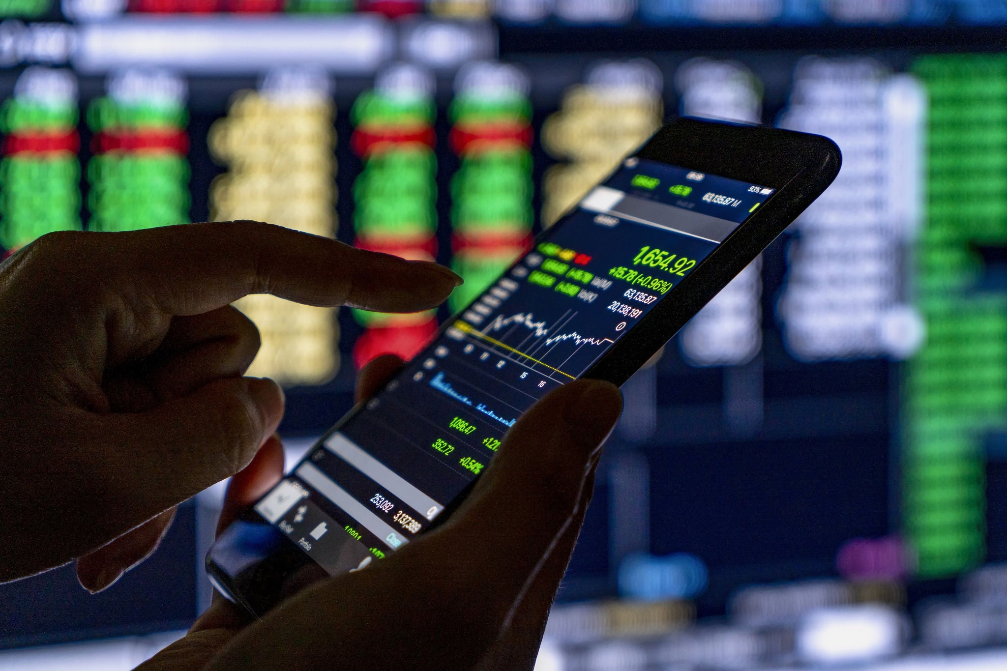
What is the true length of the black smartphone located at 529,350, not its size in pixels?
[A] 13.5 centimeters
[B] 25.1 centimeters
[A]
